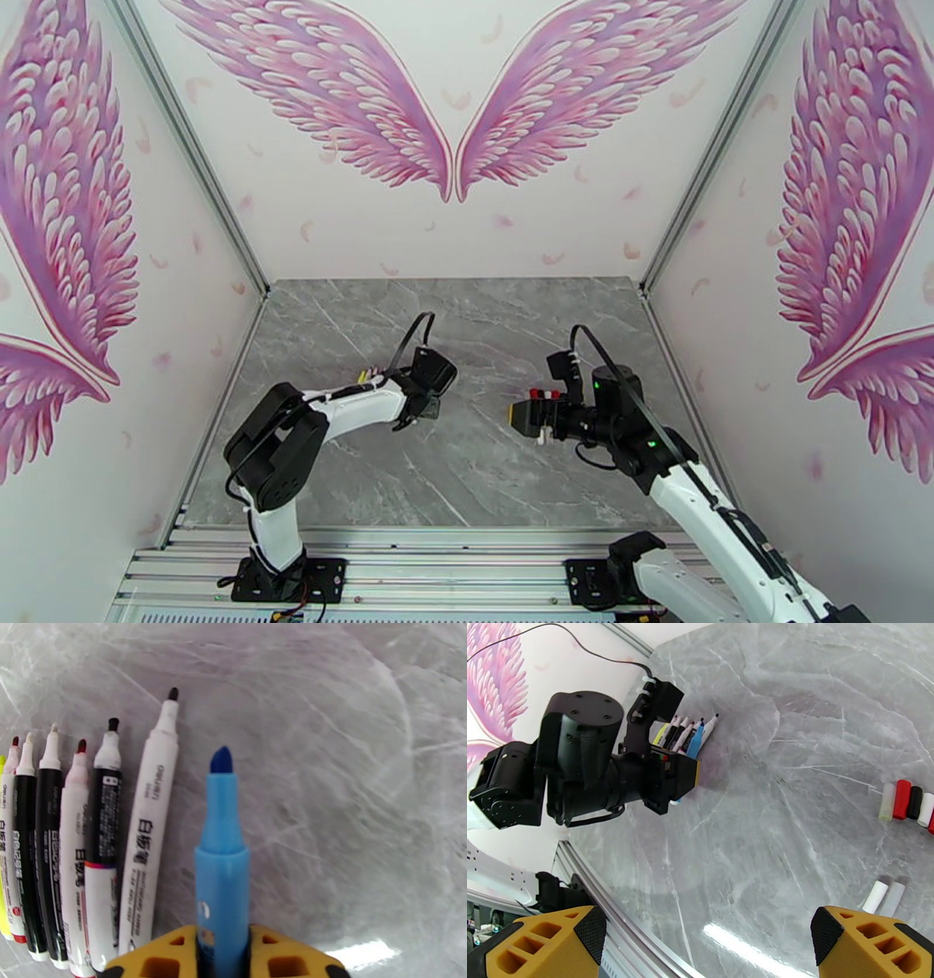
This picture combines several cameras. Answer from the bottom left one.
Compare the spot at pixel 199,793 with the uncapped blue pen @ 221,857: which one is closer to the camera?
the uncapped blue pen @ 221,857
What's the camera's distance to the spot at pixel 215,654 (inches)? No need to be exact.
5 in
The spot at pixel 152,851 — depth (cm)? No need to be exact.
11 cm
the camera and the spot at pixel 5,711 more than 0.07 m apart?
yes
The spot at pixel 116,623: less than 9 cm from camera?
no
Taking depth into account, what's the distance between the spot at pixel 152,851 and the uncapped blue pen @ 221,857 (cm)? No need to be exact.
5 cm
